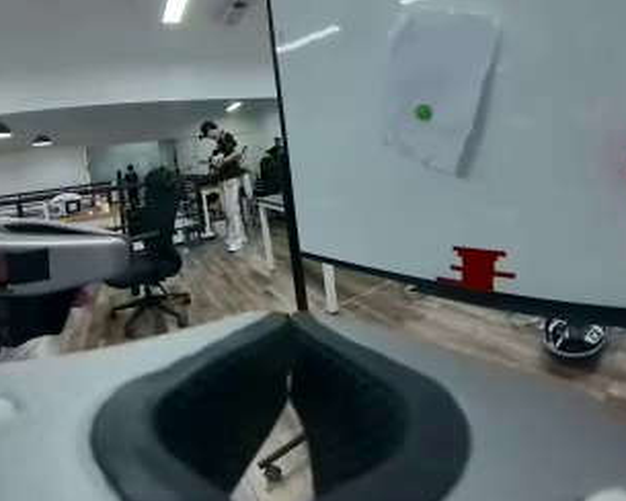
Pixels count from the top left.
Quick sanity check: the sheet more than 0.9 m out from the camera? True or false?
Answer:
false
